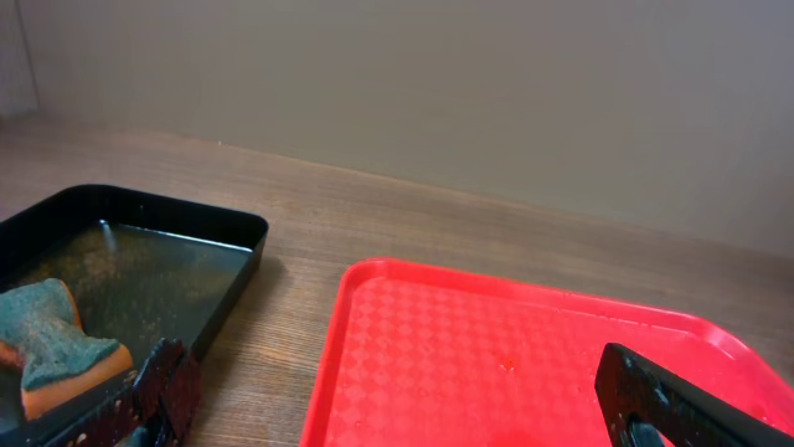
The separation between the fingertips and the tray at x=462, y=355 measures 25 cm.
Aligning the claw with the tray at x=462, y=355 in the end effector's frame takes 5 cm to the right and 17 cm down.
